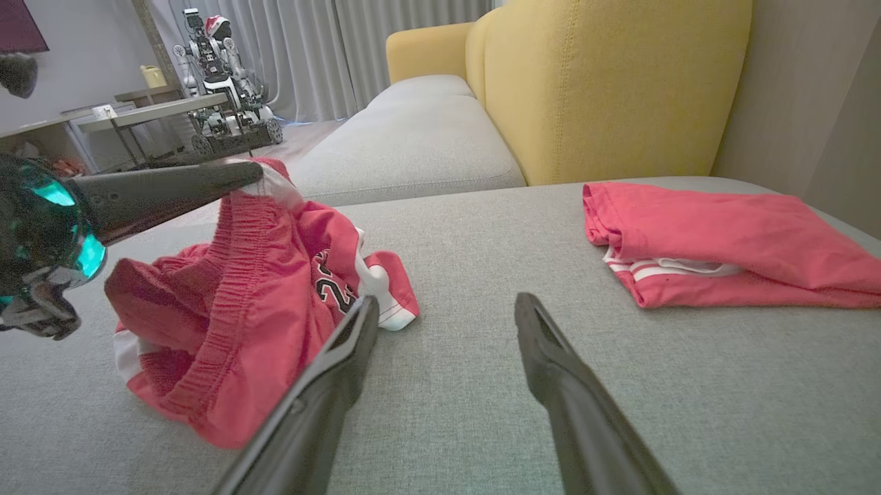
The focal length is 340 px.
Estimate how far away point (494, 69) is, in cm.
115.1
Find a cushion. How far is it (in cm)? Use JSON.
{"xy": [745, 387], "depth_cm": 19.3}
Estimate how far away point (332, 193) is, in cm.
68.4
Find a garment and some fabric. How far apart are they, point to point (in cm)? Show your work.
Garment: pixel (230, 310), depth ≈ 17.6 cm
Fabric: pixel (613, 71), depth ≈ 51.7 cm
Gap in the image plane ≈ 47.9 cm
Depth gap = 51.7 - 17.6 = 34.1 cm
Total distance = sqrt(gap in the image plane^2 + depth gap^2) = sqrt(47.9^2 + 34.1^2) = 58.8 cm
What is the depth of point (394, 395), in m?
0.212
